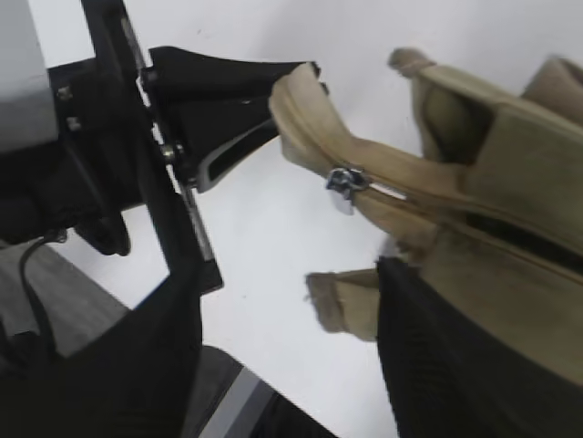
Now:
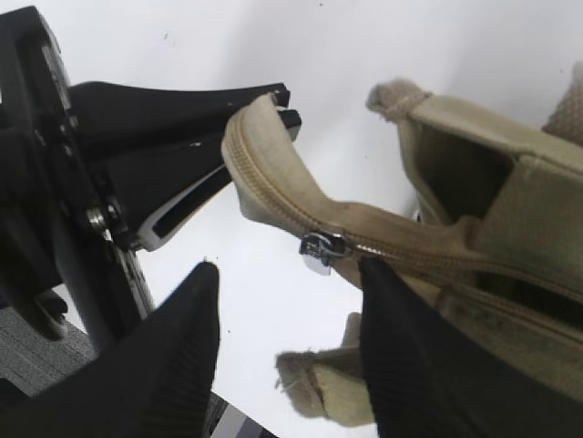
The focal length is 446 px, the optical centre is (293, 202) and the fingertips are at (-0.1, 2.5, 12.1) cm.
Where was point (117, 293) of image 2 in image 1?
[179, 218]
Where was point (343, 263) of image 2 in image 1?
[362, 201]
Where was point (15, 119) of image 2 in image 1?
[107, 68]
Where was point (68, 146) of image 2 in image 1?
[146, 94]
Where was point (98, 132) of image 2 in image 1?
[174, 85]
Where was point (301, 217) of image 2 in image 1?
[329, 156]
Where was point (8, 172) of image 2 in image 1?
[112, 103]
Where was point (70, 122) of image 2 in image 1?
[148, 76]
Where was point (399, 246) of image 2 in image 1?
[406, 186]
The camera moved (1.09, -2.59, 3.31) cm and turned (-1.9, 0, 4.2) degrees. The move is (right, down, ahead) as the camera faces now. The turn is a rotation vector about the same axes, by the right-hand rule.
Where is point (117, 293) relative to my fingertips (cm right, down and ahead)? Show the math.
Same point in image 1: (179, 218)
Lens distortion: small
With the camera's turn undone = (179, 218) rotated by (1.9, 0, -4.2) degrees = (180, 212)
Parallax in y = 212 - 293 = -81 px
Pixels from centre = 212 - 202 = 10 px
Depth = (focal length * move down - pixels from centre * move ahead) / parallax = (446 * (-2.59) - 10 * 3.31) / (-81) = (-1155.14 - 33.1) / (-81) = -1188.24 / (-81) = 14.7 cm
Right of the camera = (x - centre x) * depth / focal length = (117 - 293) * 14.7 / 446 = -5.8 cm
Down from the camera = (y - centre y) * depth / focal length = (293 - 202) * 14.7 / 446 = 3.0 cm
Offset = (right, down, depth) - fingertips = (-5.8, 3.0, 14.7) - (-0.1, 2.5, 12.1) = (-5.7, 0.5, 2.6) cm
Between the fingers? no
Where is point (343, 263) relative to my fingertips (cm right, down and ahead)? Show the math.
Same point in image 1: (362, 201)
Lens distortion: small
With the camera's turn undone = (362, 201) rotated by (1.9, 0, -4.2) degrees = (361, 181)
Parallax in y = 181 - 263 = -82 px
Pixels from centre = 181 - 202 = -21 px
Depth = (focal length * move down - pixels from centre * move ahead) / parallax = (446 * (-2.59) - (-21) * 3.31) / (-82) = (-1155.14 - (-69.51)) / (-82) = -1085.63 / (-82) = 13.2 cm
Right of the camera = (x - centre x) * depth / focal length = (343 - 293) * 13.2 / 446 = 1.5 cm
Down from the camera = (y - centre y) * depth / focal length = (263 - 202) * 13.2 / 446 = 1.8 cm
Offset = (right, down, depth) - fingertips = (1.5, 1.8, 13.2) - (-0.1, 2.5, 12.1) = (1.6, -0.7, 1.1) cm
Between the fingers? maybe
